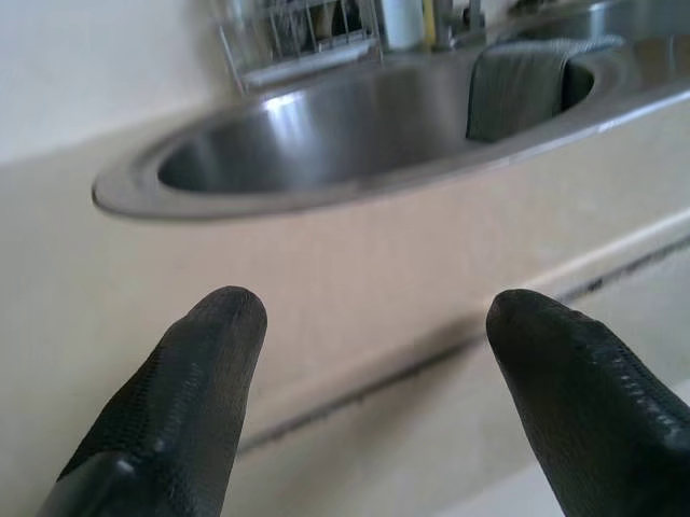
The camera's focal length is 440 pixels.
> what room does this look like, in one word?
kitchen
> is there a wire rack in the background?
yes, there is
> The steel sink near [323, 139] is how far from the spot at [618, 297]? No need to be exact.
47 centimetres
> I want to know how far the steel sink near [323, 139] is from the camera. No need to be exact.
55 centimetres
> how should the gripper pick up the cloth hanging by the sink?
pinch it gently and lift
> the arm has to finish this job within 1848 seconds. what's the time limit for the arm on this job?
1848 seconds
